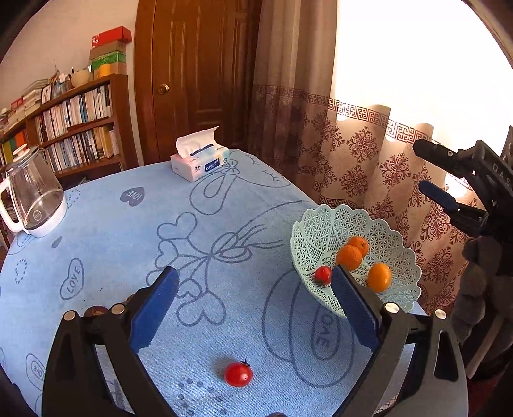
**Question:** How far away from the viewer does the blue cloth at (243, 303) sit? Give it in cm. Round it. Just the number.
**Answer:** 23

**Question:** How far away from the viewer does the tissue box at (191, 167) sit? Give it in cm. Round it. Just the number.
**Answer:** 41

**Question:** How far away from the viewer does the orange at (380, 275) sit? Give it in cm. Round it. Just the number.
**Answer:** 23

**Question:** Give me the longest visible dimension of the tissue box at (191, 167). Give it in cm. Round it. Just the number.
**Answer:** 15

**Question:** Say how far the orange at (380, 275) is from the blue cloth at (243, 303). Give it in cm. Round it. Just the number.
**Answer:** 20

